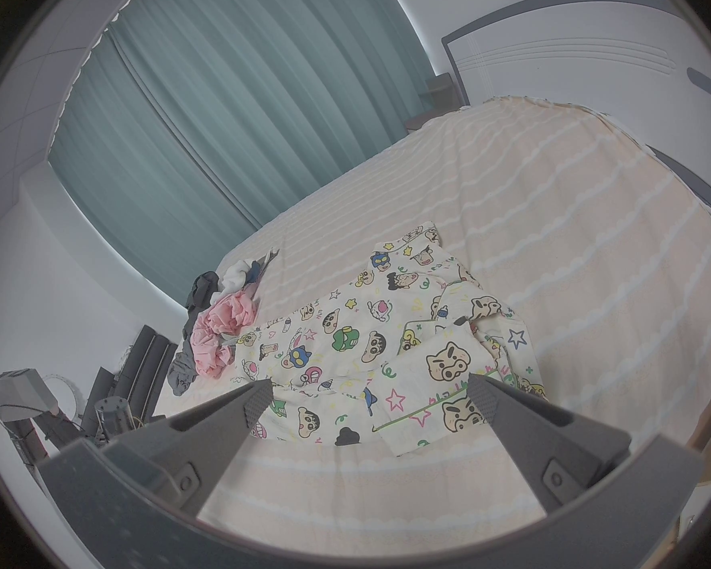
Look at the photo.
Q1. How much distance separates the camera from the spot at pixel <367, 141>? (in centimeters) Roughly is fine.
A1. 127

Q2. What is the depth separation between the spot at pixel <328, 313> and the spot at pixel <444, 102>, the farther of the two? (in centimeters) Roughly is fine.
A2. 56

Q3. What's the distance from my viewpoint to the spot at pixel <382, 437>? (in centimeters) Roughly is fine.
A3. 21

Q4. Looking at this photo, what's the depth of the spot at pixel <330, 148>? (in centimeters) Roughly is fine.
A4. 128

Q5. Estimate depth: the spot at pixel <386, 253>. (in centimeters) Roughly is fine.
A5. 44

